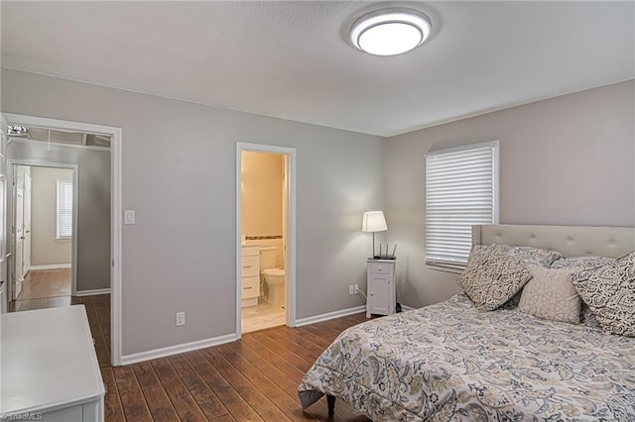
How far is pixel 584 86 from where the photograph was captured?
9.91ft

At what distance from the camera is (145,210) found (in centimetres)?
322

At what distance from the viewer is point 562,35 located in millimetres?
2146

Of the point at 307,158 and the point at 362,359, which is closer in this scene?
the point at 362,359

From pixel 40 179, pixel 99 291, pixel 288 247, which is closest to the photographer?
pixel 288 247

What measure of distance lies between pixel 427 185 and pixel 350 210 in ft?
3.33

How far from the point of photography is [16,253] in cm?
560

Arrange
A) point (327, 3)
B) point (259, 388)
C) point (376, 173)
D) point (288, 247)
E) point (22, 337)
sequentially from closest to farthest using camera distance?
point (22, 337) → point (327, 3) → point (259, 388) → point (288, 247) → point (376, 173)

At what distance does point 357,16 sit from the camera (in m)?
1.94

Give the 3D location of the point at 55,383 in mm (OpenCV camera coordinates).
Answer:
(-764, 504, 1032)

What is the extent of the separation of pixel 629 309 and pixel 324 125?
131 inches

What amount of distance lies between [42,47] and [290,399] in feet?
9.59

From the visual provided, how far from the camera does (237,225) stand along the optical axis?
12.3 ft

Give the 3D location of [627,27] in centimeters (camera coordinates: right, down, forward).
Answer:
(181, -107, 207)

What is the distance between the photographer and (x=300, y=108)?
3.68 metres

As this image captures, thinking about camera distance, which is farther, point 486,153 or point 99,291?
point 99,291

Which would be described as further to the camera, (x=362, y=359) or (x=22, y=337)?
(x=362, y=359)

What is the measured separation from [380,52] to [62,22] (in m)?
1.85

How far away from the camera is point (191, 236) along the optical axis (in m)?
3.47

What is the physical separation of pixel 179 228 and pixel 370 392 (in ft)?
7.56

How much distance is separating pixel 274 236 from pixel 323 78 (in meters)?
3.51

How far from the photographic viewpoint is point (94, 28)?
208 cm

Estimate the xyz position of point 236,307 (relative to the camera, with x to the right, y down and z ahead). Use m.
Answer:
(-0.85, 1.02, 3.73)
